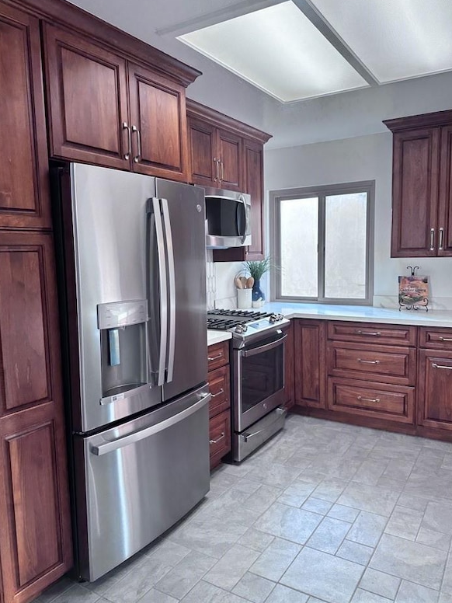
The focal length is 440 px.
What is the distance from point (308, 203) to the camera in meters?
4.51

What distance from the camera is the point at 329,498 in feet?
8.57

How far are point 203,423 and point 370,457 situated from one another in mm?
1346

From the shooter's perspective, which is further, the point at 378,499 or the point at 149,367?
the point at 378,499

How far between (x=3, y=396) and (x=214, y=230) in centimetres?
190

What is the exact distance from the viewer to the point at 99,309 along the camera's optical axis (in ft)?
5.93

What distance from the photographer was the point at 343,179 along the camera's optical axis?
4.25 meters

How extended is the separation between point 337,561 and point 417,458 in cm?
128

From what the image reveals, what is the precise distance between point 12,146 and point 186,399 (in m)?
1.44

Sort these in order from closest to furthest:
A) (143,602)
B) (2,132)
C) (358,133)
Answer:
(2,132) → (143,602) → (358,133)

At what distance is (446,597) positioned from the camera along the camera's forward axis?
1854 mm

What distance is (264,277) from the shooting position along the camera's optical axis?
476 cm

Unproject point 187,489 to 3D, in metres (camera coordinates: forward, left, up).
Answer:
(2.37, 0.21, -1.01)

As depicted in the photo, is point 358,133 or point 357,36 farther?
point 358,133

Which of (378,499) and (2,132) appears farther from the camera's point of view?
(378,499)

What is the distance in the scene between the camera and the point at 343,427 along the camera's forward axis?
3651mm

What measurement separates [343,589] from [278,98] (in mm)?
2793

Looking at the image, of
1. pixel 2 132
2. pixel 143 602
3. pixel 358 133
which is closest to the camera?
pixel 2 132

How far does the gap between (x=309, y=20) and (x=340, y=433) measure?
282 centimetres

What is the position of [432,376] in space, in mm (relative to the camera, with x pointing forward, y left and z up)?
(3308, -1522, -553)

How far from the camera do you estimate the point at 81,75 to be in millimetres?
1843

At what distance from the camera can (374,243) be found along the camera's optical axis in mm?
4155

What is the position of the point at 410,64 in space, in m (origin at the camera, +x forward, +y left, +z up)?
(2.46, -1.01, 1.30)
